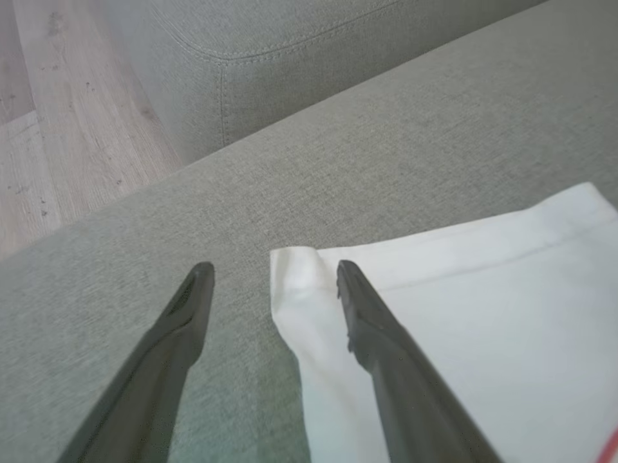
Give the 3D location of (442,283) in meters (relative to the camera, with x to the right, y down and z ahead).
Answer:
(0.053, 0.021, 0.130)

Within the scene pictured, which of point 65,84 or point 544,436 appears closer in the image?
point 544,436

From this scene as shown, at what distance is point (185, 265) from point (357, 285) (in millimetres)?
84

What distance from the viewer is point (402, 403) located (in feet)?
0.214

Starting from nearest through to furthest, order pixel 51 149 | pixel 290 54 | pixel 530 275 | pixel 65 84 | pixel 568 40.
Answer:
pixel 530 275 → pixel 568 40 → pixel 290 54 → pixel 51 149 → pixel 65 84

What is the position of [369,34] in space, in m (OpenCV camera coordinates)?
(0.057, -0.187, 0.309)

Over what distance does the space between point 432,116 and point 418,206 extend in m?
0.067

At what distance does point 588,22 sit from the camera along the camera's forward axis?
23.5 centimetres

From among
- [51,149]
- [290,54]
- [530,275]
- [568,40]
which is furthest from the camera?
[51,149]

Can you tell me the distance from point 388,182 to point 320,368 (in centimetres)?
9.4

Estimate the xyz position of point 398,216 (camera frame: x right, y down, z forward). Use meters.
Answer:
(0.040, -0.007, 0.148)

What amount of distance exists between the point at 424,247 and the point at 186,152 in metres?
0.309

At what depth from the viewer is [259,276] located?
0.134 m

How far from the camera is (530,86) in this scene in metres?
0.195

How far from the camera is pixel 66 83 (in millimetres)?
741

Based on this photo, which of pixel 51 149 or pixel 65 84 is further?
pixel 65 84

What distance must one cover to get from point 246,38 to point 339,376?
284mm

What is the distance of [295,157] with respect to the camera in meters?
0.176

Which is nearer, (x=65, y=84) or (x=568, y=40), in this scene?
(x=568, y=40)

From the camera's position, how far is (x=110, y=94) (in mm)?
723

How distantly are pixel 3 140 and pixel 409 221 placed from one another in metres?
0.947

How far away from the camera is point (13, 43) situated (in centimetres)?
82.7

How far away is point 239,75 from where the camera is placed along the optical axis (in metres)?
0.280
